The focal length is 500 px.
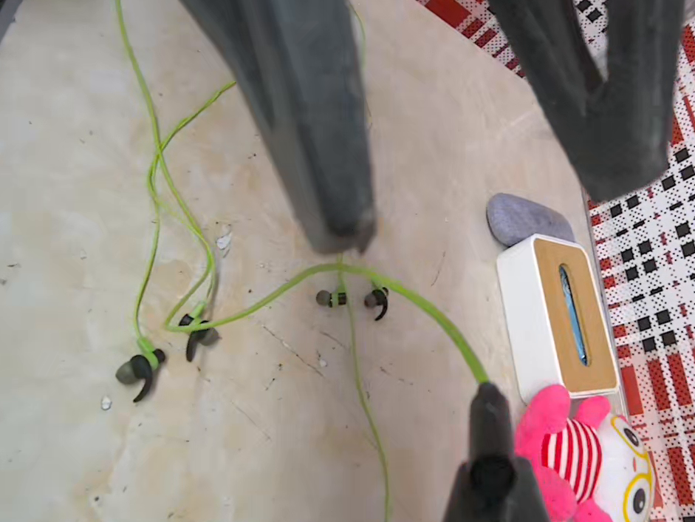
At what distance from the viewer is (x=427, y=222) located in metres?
0.561

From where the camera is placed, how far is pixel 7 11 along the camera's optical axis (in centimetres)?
41.1

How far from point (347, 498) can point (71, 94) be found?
1.120 feet

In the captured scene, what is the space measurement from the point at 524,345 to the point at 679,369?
29.2 cm

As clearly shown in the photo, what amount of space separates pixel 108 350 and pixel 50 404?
3.8cm

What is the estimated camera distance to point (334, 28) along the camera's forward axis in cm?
6.2

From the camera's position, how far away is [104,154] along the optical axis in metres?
0.409

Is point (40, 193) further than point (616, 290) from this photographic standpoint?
No

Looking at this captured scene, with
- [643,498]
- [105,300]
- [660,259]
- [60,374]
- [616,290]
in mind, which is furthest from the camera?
[616,290]

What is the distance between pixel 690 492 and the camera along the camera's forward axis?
586 millimetres

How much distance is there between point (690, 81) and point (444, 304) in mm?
559

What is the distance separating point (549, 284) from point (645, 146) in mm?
503

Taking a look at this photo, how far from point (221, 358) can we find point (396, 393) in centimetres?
15.5

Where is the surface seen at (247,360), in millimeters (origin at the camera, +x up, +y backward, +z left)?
(-67, -411, 67)

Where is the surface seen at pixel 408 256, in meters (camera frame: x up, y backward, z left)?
(0.005, -0.529, -0.067)

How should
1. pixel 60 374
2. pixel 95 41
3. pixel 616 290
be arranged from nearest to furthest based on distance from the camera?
pixel 60 374
pixel 95 41
pixel 616 290

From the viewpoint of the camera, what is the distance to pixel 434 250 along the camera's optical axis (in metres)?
0.552

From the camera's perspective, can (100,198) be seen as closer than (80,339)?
No

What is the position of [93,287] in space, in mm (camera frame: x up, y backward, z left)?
(-13, -379, 153)

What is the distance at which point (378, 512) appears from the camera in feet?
1.387

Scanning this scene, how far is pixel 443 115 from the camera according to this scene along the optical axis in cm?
64.6

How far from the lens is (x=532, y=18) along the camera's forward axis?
10.2cm

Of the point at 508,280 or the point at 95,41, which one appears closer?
the point at 95,41
